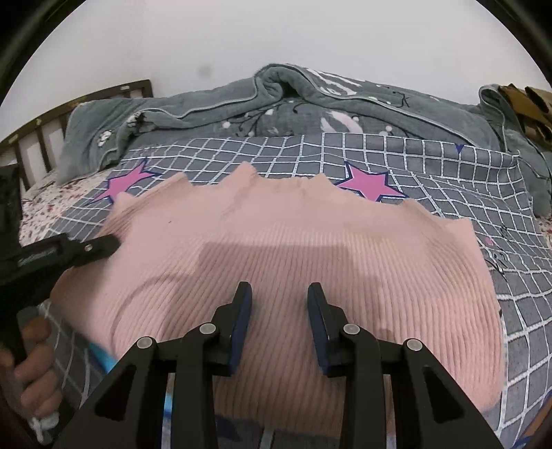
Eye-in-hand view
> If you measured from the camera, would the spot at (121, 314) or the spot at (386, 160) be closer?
The closer one is the spot at (121, 314).
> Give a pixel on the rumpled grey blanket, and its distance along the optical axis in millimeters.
(276, 104), 440 mm
